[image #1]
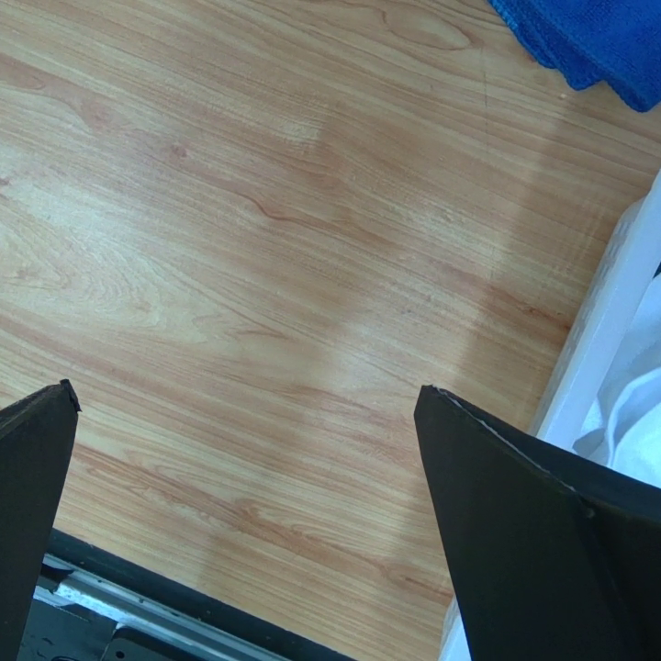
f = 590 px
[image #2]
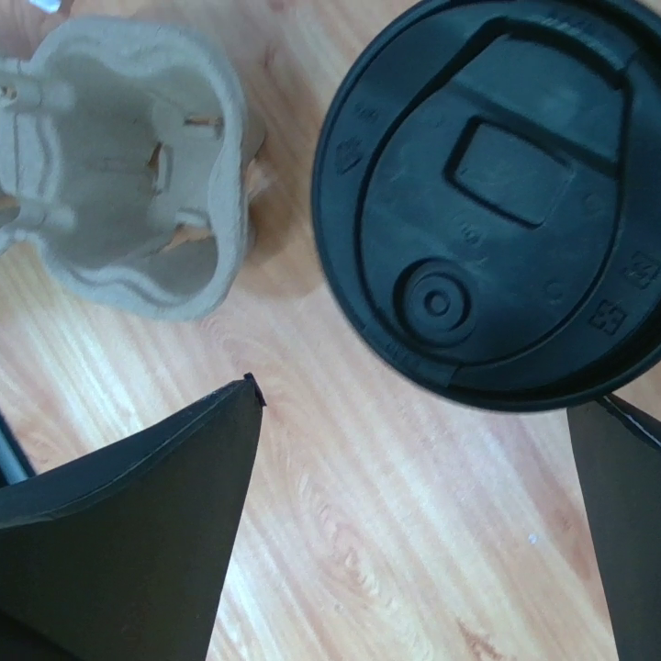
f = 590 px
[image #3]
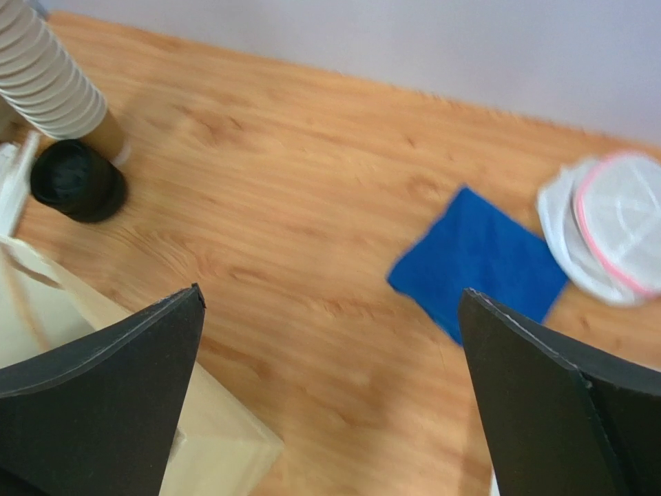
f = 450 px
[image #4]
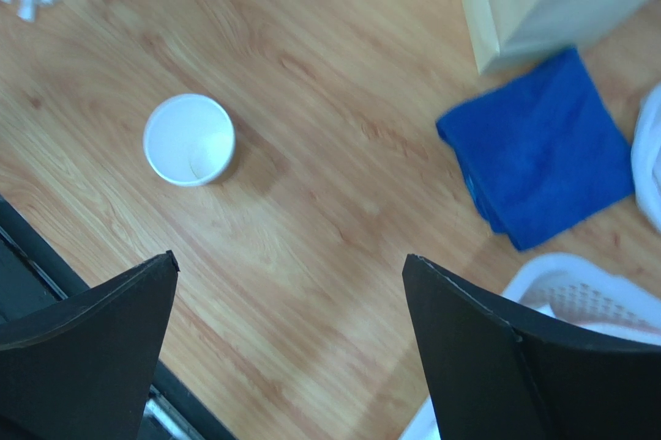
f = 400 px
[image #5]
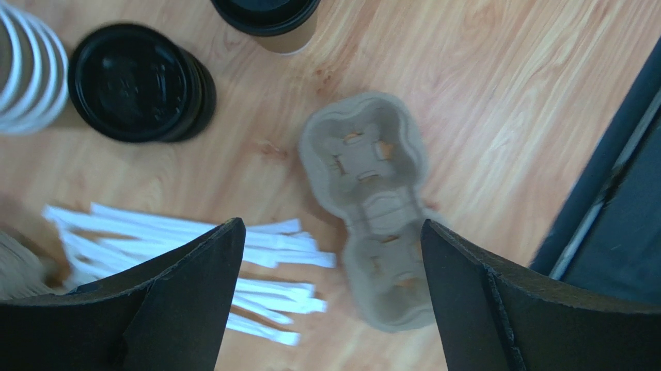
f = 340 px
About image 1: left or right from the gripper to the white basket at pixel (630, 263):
right
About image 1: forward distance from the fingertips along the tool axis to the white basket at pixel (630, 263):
7 centimeters
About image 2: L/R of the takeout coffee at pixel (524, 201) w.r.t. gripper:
right
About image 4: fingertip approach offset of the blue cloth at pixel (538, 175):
21 centimeters
